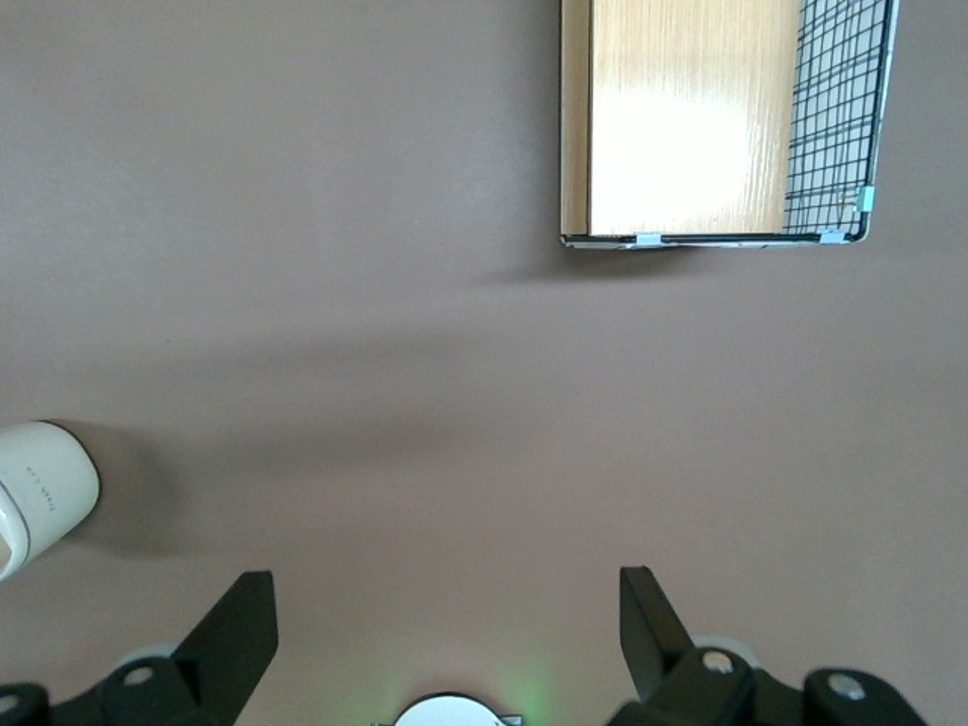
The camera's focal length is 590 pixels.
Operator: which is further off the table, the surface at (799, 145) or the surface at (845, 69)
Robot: The surface at (845, 69).
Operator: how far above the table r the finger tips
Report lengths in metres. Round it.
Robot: 0.48 m.
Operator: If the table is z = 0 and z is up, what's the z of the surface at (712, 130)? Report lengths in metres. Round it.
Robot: 0.16 m.
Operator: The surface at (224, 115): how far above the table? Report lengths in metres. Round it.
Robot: 0.00 m.
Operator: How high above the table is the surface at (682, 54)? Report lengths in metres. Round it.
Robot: 0.16 m.
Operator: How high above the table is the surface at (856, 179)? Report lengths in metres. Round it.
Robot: 0.24 m.
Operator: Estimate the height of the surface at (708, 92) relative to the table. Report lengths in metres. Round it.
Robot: 0.16 m.
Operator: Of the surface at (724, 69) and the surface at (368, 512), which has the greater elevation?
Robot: The surface at (724, 69).
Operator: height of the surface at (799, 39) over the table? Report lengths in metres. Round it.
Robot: 0.15 m.
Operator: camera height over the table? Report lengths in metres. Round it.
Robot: 0.62 m.
